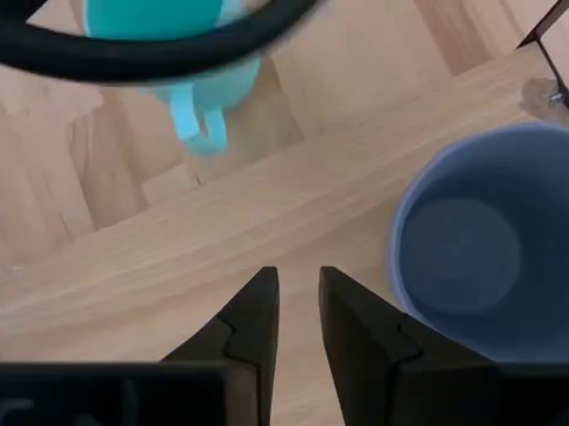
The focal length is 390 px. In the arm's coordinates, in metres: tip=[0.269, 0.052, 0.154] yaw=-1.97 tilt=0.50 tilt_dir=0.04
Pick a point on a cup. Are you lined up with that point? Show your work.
Cup: pixel (519, 256)
Where the gripper would land: (339, 263)
Offset right in the image ~ 0.096 m
Offset up in the image ~ 0.005 m
Image right, in the arm's axes = (cos(yaw), sin(yaw)) = (cos(-1.97), sin(-1.97)) = (-0.389, -0.921)
Image up, in the arm's axes = (-sin(yaw), cos(yaw)) = (0.921, -0.389)
Move = offset right * image right + offset up * image up = 0.096 * (-0.389, -0.921) + 0.005 * (0.921, -0.389) = (-0.033, -0.090) m
Target = tip + move = (0.269, 0.052) + (-0.033, -0.090) = (0.236, -0.038) m
Distance to move = sqrt((-0.033)**2 + (-0.090)**2) = 0.096 m
Lined up (within 0.02 m)? 0.096 >= 0.02, so no
